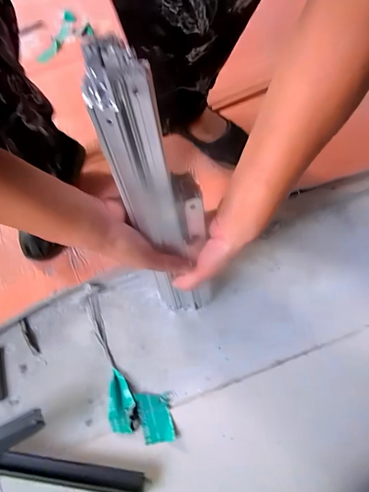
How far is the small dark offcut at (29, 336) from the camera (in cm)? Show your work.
Edges: (21, 319), (38, 354)
Physical size ≈ 6.2 cm
Size in the image = √((38 − 21)² + (354 − 319)²) = 39 px
Focal length ≈ 300 px
Distance = focal length × physical size / size in the image = 300 × 6.2 / 39 = 47.7 cm
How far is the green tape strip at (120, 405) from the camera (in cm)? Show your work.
Edges: (117, 369), (114, 432)
Physical size ≈ 8.8 cm
Size in the image = √((117 − 114)² + (432 − 369)²) = 63 px
Distance = focal length × physical size / size in the image = 300 × 8.8 / 63 = 41.9 cm
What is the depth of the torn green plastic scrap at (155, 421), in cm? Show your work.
Edges: (150, 392), (161, 443)
Physical size ≈ 7.0 cm
Size in the image = √((161 − 150)² + (443 − 392)²) = 52 px
Distance = focal length × physical size / size in the image = 300 × 7.0 / 52 = 40.4 cm
